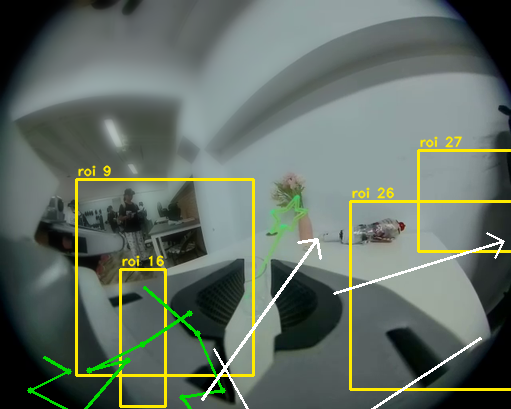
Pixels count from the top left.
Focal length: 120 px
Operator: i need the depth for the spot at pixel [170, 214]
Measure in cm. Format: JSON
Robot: {"estimate_cm": 249.2}
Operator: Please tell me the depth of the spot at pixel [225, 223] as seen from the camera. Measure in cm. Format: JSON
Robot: {"estimate_cm": 107.3}
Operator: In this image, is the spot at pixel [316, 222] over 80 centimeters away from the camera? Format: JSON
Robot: {"estimate": false}
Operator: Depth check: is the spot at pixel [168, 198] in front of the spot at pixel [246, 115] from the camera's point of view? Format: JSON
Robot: {"estimate": false}
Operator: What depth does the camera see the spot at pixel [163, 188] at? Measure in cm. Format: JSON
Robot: {"estimate_cm": 466.9}
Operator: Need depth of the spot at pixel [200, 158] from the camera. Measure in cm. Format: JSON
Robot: {"estimate_cm": 100.2}
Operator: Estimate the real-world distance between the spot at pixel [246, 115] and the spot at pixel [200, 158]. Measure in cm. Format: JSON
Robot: {"estimate_cm": 58.4}
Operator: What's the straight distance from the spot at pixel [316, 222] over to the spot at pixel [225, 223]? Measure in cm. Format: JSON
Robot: {"estimate_cm": 79.3}
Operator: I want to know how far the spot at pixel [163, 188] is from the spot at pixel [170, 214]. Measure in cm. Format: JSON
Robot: {"estimate_cm": 319.7}
